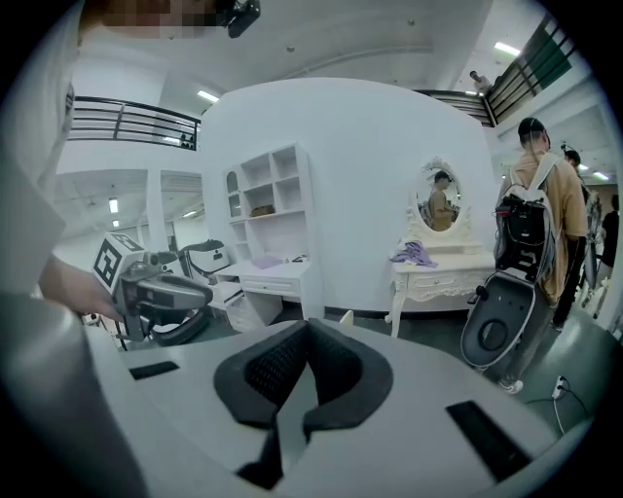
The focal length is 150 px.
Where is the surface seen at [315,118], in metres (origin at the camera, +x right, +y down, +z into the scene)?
(0.058, -1.381, 1.288)

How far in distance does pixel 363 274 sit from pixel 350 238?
0.406 meters

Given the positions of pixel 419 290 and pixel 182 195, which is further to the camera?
pixel 182 195

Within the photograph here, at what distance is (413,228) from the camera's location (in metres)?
1.176

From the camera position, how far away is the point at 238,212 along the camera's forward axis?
5.219 ft

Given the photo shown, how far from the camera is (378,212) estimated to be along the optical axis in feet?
4.281

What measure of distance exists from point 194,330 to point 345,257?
1969 millimetres

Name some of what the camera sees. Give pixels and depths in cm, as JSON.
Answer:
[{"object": "lid", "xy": [345, 318], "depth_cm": 75.2}]

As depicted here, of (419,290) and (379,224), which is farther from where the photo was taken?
(379,224)

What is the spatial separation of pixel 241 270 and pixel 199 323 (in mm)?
990

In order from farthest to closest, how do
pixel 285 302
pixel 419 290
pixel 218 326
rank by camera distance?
pixel 285 302, pixel 218 326, pixel 419 290

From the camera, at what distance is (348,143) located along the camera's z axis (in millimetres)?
1251

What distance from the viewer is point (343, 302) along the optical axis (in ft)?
5.394

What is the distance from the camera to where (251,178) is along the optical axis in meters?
1.600

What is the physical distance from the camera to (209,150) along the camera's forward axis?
1.968m

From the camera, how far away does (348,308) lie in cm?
163.1

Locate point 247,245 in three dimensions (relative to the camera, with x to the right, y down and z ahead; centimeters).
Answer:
(-75.6, -0.7, 169.1)

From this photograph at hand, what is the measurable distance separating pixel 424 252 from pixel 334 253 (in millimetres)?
863
